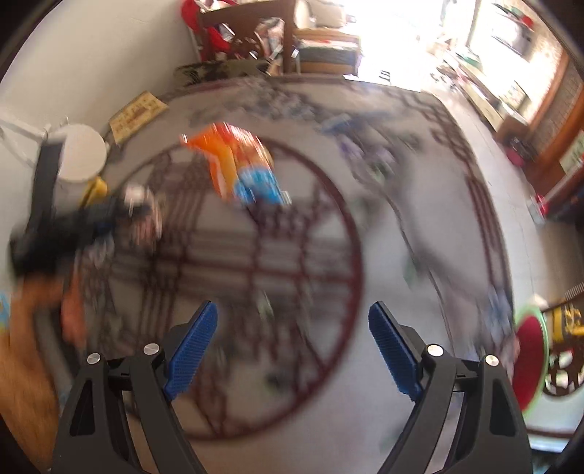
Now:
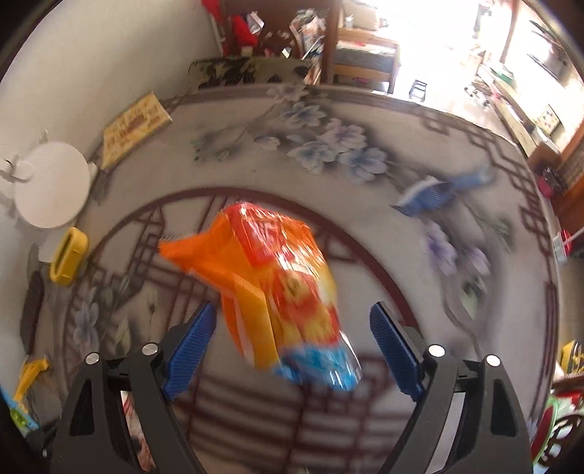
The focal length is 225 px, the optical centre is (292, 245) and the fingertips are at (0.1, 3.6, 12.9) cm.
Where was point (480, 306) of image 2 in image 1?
[387, 178]
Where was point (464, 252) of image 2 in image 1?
[370, 151]
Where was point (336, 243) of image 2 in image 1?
[277, 149]
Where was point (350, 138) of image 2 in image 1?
[291, 101]
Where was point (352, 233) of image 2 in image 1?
[288, 145]
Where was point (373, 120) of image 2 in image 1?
[309, 90]
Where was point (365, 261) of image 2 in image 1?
[296, 157]
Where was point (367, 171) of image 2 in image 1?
[300, 116]
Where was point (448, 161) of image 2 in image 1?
[363, 106]
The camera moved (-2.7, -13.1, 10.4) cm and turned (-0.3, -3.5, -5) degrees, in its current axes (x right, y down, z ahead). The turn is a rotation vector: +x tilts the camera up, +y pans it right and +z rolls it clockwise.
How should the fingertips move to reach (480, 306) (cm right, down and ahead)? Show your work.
Same point in image 1: (387, 178)
Lens distortion: too large to triangulate
Depth ≈ 14.7 cm
Right of the camera ≈ 17.3 cm
Down from the camera ≈ 5.6 cm
From the fingertips = (right, down, depth) - fingertips = (17.3, 5.6, 14.7) - (0.1, 3.6, 12.9) = (17.2, 2.0, 1.8) cm
Between the fingers? no
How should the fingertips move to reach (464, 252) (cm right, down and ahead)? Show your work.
Same point in image 1: (370, 151)
Lens distortion: too large to triangulate
Depth ≈ 16.9 cm
Right of the camera ≈ 16.5 cm
Down from the camera ≈ 0.6 cm
From the fingertips = (right, down, depth) - fingertips = (16.5, 0.6, 16.9) - (0.1, 3.6, 12.9) = (16.4, -3.0, 4.0) cm
Between the fingers? no
